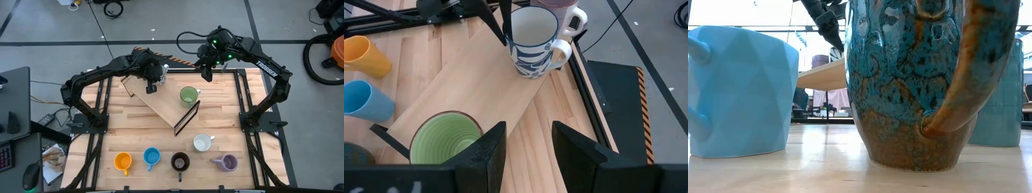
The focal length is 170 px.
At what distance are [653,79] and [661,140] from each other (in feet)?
1.75

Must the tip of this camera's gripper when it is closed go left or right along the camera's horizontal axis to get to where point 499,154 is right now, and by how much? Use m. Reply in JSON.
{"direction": "left", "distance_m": 0.017}

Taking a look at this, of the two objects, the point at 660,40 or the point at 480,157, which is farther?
the point at 660,40

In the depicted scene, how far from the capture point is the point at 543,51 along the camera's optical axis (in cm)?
27.0

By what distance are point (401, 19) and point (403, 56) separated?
0.13 meters

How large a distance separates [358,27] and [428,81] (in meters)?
0.36

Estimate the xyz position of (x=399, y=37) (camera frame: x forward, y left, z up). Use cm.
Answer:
(60.3, 39.8, 21.0)

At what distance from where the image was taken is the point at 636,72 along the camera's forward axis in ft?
4.98

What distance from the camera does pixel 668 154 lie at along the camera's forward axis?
128.2 cm

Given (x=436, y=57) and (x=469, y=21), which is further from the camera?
(x=469, y=21)

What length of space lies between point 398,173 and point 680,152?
5.966ft

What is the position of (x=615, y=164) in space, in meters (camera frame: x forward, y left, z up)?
(0.058, -0.034, -0.022)

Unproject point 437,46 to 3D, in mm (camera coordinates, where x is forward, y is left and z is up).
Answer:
(584, 256, 172)

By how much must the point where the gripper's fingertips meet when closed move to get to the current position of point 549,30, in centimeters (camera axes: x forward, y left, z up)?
(17.0, -4.6, 12.6)

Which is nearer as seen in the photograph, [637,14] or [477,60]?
[477,60]

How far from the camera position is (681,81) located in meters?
1.51

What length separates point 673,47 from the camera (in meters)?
1.65

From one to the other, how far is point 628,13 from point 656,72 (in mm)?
742

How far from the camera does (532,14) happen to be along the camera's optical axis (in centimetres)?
28.2

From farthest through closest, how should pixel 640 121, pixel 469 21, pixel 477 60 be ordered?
pixel 640 121 → pixel 469 21 → pixel 477 60

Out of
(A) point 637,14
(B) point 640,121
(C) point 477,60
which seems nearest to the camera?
(C) point 477,60

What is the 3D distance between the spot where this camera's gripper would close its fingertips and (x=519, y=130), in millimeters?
362

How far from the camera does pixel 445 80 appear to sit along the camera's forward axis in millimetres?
358

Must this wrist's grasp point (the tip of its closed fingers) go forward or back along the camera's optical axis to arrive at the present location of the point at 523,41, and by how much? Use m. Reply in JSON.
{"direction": "forward", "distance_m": 0.186}

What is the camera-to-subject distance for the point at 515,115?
0.33 meters

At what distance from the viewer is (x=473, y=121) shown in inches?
8.25
